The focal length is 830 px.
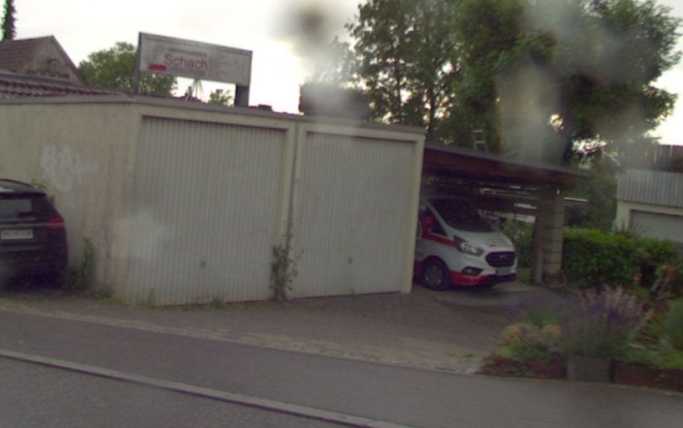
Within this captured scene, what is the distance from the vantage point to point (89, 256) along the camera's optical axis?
38.2ft

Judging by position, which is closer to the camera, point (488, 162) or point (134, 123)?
point (134, 123)

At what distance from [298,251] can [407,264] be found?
254 centimetres

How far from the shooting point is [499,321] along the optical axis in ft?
49.5

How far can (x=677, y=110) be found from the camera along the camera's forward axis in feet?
63.2

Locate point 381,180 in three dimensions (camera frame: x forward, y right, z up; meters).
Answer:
(14.60, 0.66, 0.56)

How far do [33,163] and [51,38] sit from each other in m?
25.6

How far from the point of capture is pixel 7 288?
11467 millimetres

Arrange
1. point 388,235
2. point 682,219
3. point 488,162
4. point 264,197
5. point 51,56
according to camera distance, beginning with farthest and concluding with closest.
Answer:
point 51,56
point 682,219
point 488,162
point 388,235
point 264,197

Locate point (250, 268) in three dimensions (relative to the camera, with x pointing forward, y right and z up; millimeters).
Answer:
(12822, -1422, -822)

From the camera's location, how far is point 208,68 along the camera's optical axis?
12.4 m

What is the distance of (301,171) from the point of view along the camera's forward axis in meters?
13.3

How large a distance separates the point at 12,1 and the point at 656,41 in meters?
47.3

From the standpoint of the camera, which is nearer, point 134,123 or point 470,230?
point 134,123

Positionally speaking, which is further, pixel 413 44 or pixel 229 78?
pixel 413 44

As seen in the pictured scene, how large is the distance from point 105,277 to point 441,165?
8.47 m

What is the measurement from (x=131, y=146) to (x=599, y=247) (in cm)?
1313

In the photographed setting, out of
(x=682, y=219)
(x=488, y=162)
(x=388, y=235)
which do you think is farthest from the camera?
(x=682, y=219)

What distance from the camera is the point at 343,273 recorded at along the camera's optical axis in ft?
46.5

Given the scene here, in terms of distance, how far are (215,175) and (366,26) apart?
37.9 metres

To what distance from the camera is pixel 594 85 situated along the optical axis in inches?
770

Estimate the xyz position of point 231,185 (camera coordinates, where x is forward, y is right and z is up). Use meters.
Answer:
(12.37, -1.65, 0.42)

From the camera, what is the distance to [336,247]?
14024mm
